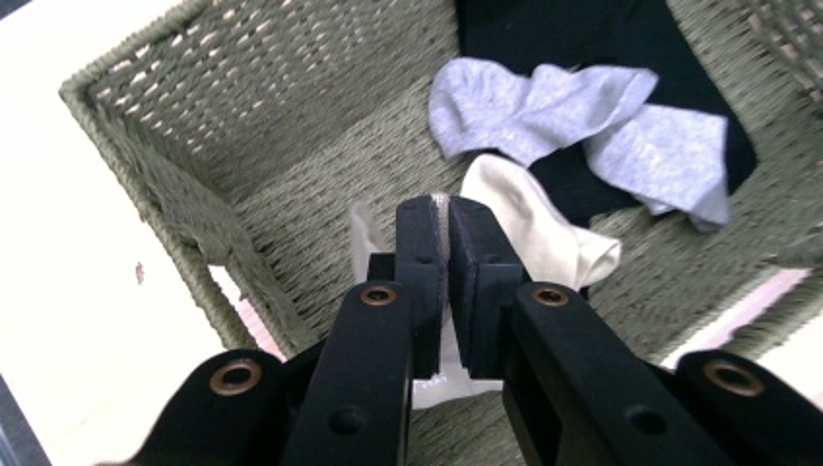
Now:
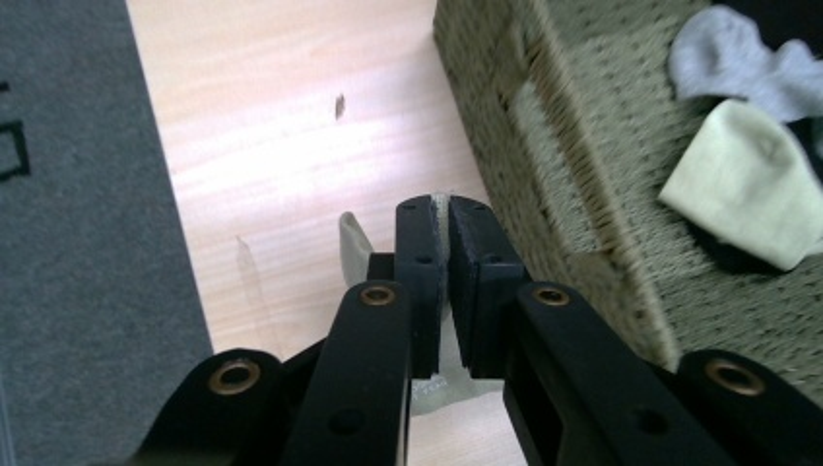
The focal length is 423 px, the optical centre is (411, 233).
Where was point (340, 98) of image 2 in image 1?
[138, 264]
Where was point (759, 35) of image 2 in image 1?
[508, 70]
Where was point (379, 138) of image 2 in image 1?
[182, 289]
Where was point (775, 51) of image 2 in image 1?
[529, 78]
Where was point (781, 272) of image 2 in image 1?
[587, 295]
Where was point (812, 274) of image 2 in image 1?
[620, 286]
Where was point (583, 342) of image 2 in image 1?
on the gripper
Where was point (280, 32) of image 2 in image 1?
[68, 219]
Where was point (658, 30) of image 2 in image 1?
[414, 94]
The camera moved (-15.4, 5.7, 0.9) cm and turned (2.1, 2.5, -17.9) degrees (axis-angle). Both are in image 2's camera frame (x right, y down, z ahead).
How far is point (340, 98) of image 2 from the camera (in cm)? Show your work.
Same point in image 1: (138, 264)
Lens distortion: small
Corrected for the turn = (138, 264) rotated by (-2.1, -2.5, 17.9) degrees = (113, 190)
Shift in x = 113 - 340 = -227 px
Pixels from centre = 113 - 411 = -298 px
Depth = (focal length * move right - pixels from centre * move ahead) / shift = (423 * (-15.4) - (-298) * 0.9) / (-227) = (-6514.2 - (-268.2)) / (-227) = -6246 / (-227) = 27.5 cm
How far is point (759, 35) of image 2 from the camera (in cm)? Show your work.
Same point in image 1: (508, 70)
Lens distortion: small
Corrected for the turn = (508, 70) rotated by (-2.1, -2.5, 17.9) degrees = (530, 123)
Shift in x = 530 - 759 = -229 px
Pixels from centre = 530 - 411 = 119 px
Depth = (focal length * move right - pixels from centre * move ahead) / shift = (423 * (-15.4) - 119 * 0.9) / (-229) = (-6514.2 - 107.1) / (-229) = -6621.3 / (-229) = 28.9 cm
